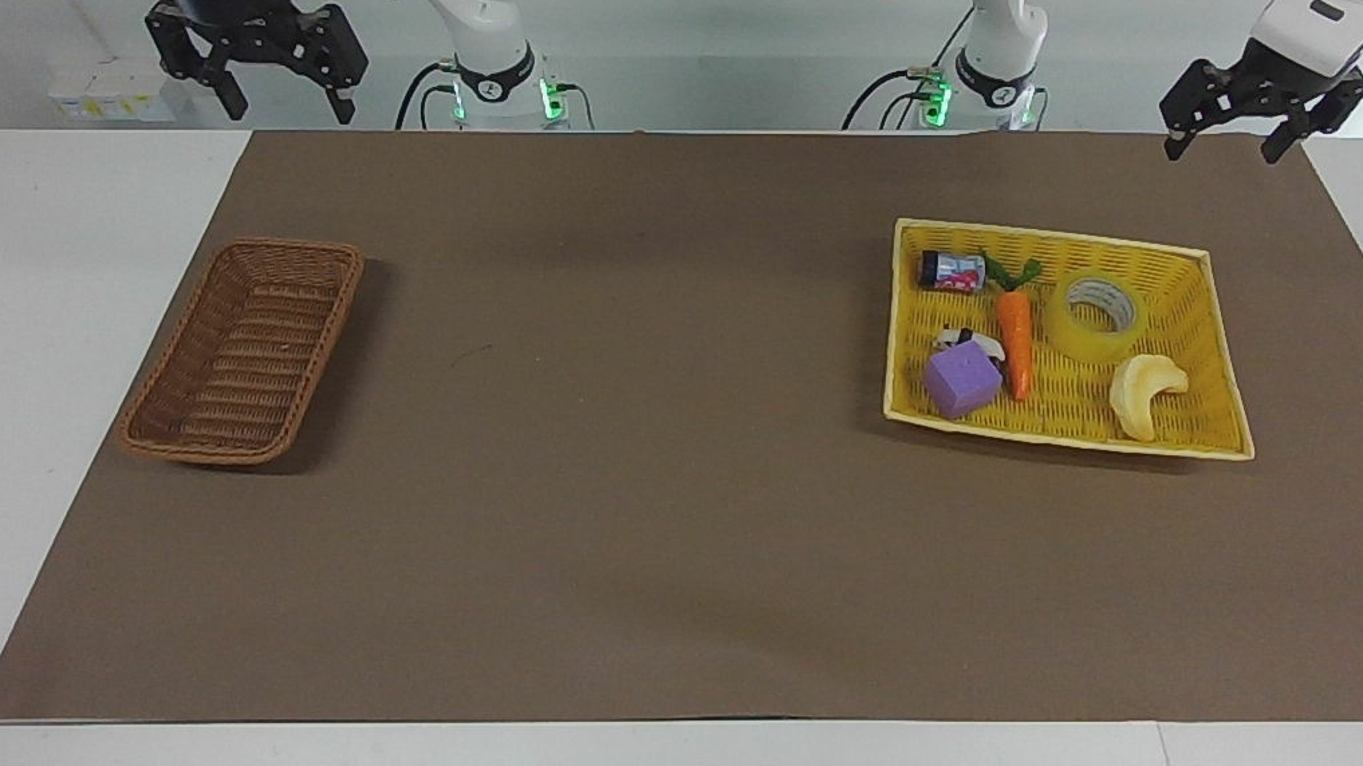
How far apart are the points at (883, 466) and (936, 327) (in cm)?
20.3
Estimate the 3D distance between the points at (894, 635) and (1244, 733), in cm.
33.5
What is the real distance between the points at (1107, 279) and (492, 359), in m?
0.769
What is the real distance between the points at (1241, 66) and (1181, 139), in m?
0.081
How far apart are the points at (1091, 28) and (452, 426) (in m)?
1.632
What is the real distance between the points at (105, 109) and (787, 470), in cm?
189.5
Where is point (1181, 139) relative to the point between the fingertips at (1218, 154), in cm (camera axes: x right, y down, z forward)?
-5.0, -0.9, -2.7
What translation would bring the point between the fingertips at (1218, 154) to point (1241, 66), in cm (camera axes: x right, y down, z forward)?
-3.5, -5.8, -9.1
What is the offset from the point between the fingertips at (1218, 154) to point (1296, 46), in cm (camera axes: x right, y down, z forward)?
-6.0, -4.6, -19.0
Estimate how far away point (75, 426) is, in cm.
94.5
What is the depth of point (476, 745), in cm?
76.8
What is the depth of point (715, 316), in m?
1.052
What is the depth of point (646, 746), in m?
0.769
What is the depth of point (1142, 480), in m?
0.923
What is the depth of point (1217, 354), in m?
0.954
